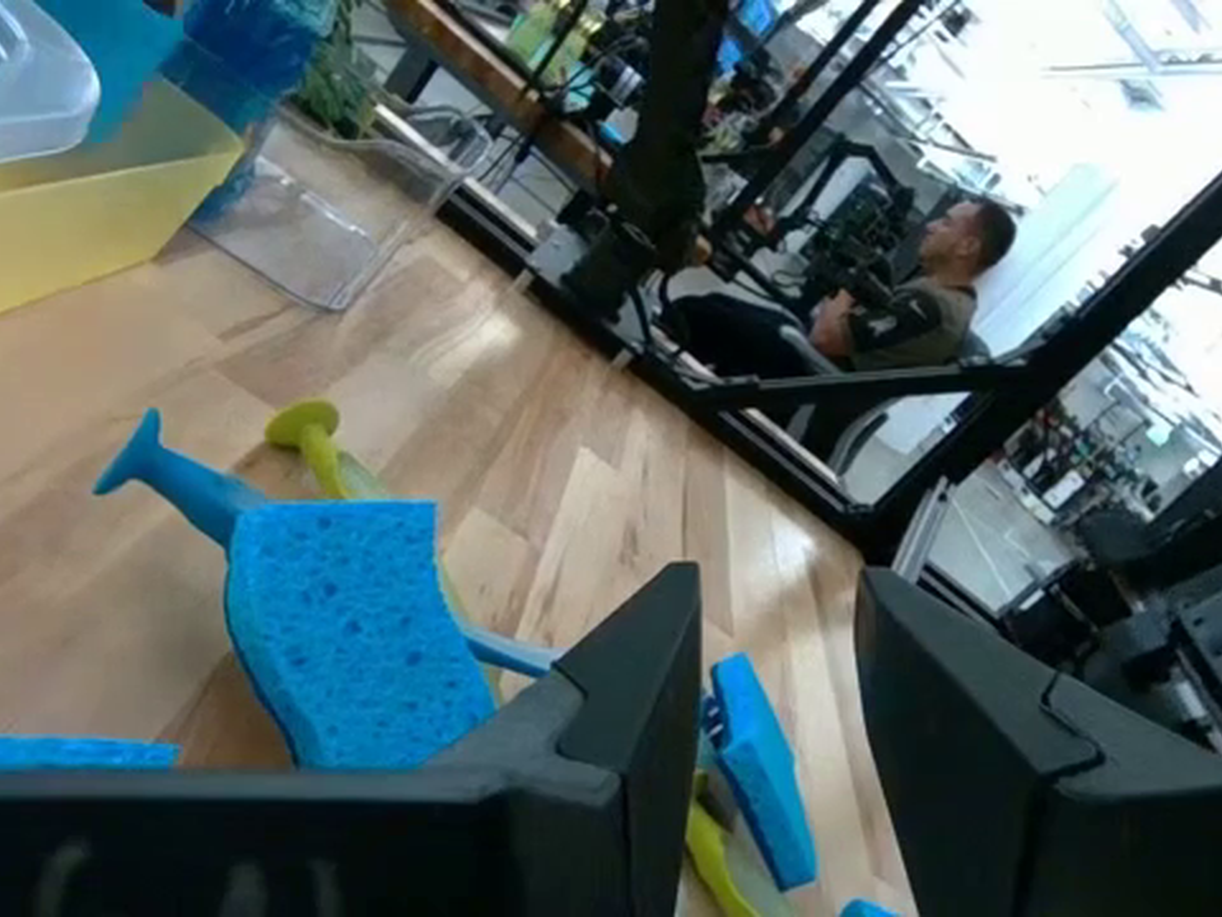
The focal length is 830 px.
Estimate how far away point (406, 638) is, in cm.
26.0
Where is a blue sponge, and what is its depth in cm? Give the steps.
Pixel: (347, 640)
Endpoints: (244, 664), (444, 604)
Span in pixels = √((444 − 244)² + (664 − 604)²) = 209 px
Actual span ≈ 6.2 cm
Distance from the camera = focal length × actual span ÷ span in pixels = 830 × 6.2 ÷ 209 = 24.6 cm
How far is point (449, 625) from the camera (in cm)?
27.3
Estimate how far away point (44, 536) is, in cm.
22.9
